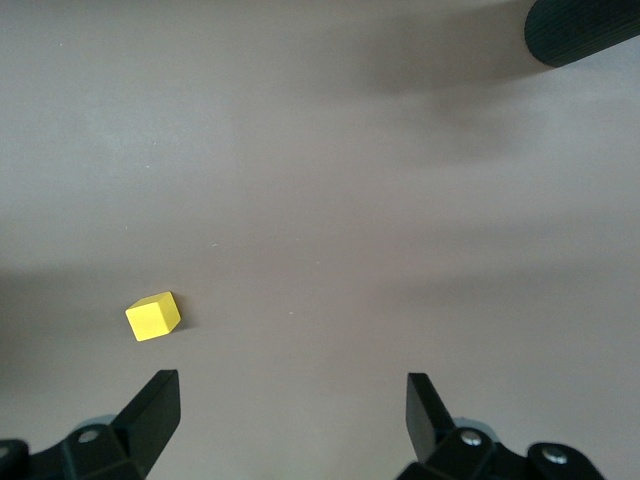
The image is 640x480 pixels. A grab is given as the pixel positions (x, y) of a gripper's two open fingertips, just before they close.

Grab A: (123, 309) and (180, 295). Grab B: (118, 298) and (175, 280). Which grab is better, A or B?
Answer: A

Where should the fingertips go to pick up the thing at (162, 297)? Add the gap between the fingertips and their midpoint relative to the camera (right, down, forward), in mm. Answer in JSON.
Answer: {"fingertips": [[147, 285], [167, 340]], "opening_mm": 87, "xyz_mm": [-238, 104, 556]}

